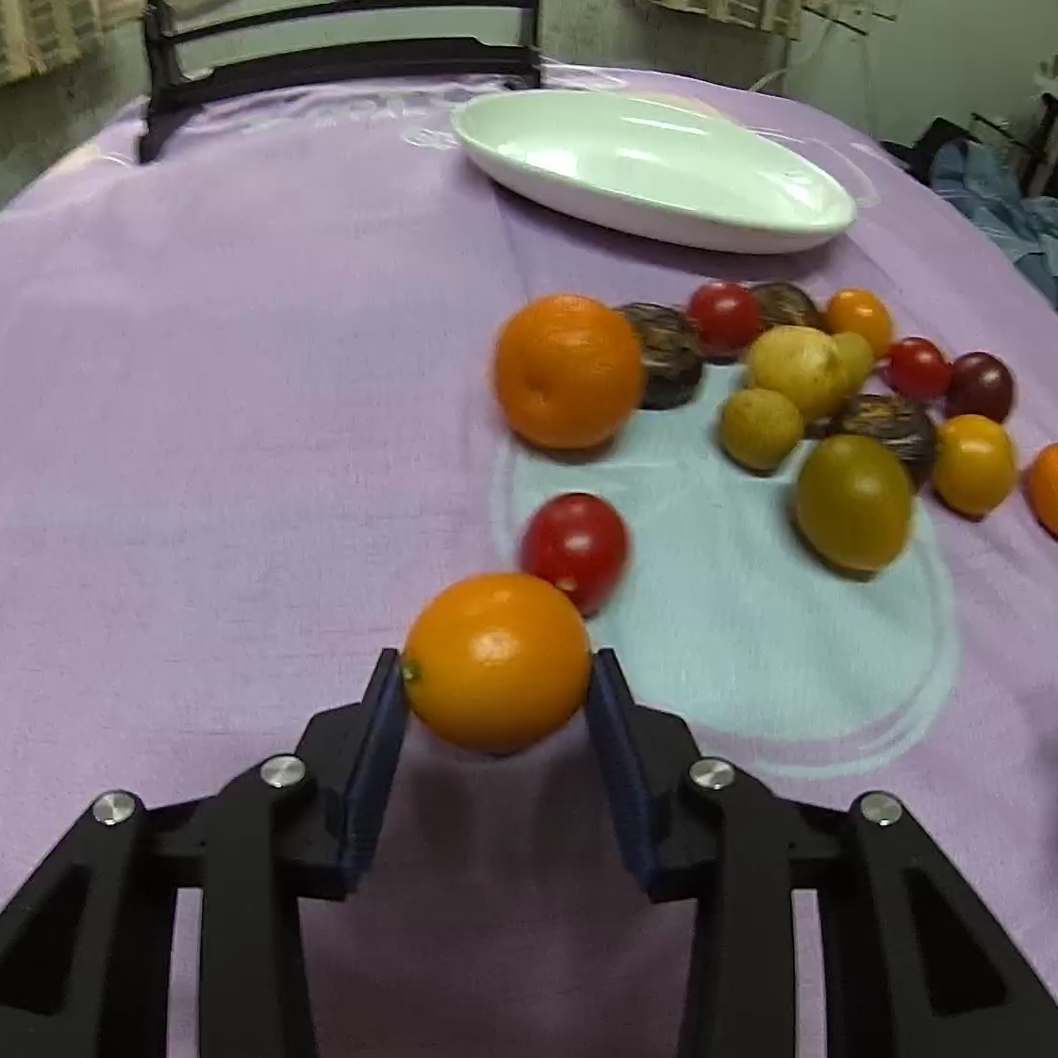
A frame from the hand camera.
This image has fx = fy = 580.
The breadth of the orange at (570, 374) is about 43 mm.
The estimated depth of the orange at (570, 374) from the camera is 151 mm.
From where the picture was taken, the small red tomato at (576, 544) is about 129 mm away.
